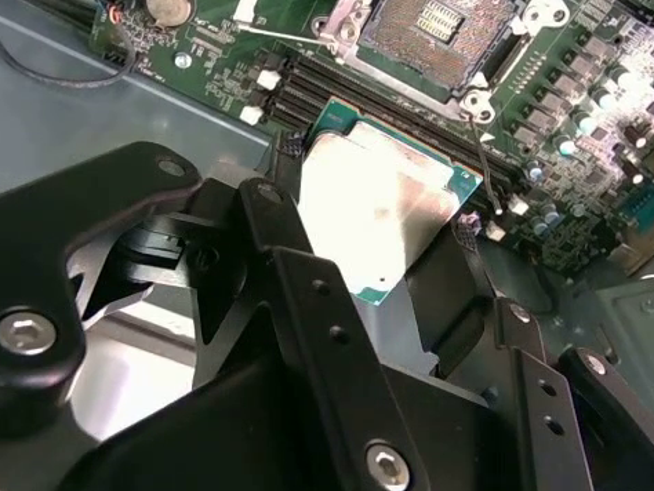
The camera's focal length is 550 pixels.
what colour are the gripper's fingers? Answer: The fingers are black.
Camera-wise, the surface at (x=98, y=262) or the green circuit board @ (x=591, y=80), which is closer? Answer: the surface at (x=98, y=262)
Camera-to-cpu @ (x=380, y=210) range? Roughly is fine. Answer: approximately 15 centimetres
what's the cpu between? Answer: the two gripper fingertips
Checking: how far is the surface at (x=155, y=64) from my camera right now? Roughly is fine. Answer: approximately 27 centimetres
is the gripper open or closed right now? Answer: It's closed on a CPU, with the fingers held apart by its width.
